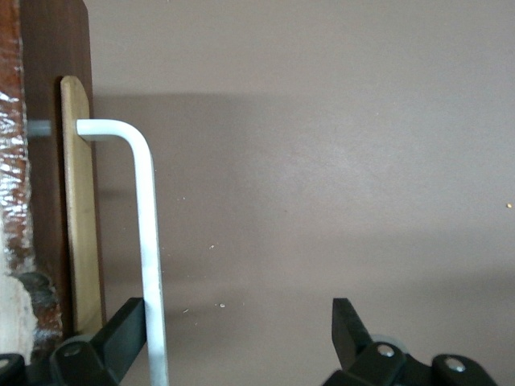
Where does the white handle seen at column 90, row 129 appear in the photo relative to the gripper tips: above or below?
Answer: The white handle seen at column 90, row 129 appears above the gripper tips in the photo.
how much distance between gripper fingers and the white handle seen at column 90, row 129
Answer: Looks like 4.6 inches.
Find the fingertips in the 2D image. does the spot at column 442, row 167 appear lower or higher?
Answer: In the 2D image, the spot at column 442, row 167 appears higher than the fingertips.
